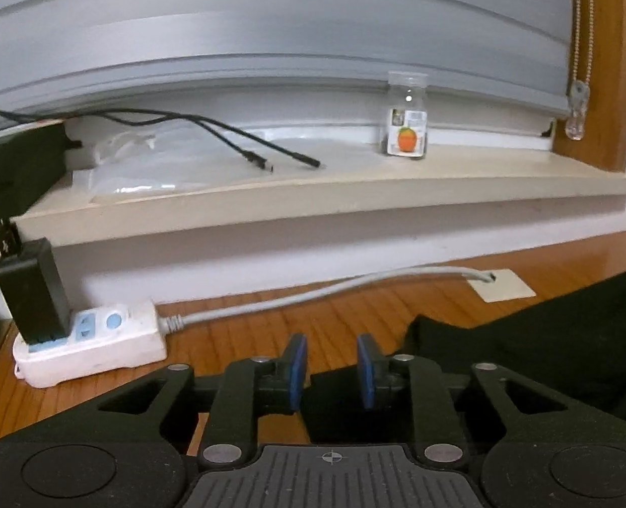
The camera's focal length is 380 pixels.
Nearer to camera: the spot at pixel (65, 85), or the table at (617, 255)?
The spot at pixel (65, 85).
Estimate the distance that separates the spot at pixel (266, 203) and the spot at pixel (399, 37). A rough figure will do.
About 23 cm.
Of the spot at pixel (314, 196) and the spot at pixel (399, 37), which sits deeper in the scene?
The farther one is the spot at pixel (399, 37).
Depth estimate for the sill at (325, 199), please. A rough figure will do.
Around 28 cm.
I'm trying to tell which is farther from the camera, the spot at pixel (266, 203) or the spot at pixel (227, 286).
I'd go with the spot at pixel (227, 286).
Roughly how far is the sill at (325, 199) from the table at (617, 255) in the actual scene? A rough figure will do.
Around 47 cm, point to point.
Range to the spot at pixel (596, 6)? A rough figure will do.
Maybe 34 cm.
Estimate the distance from the camera to the spot at pixel (173, 93). A rough figure will do.
Around 31 cm.
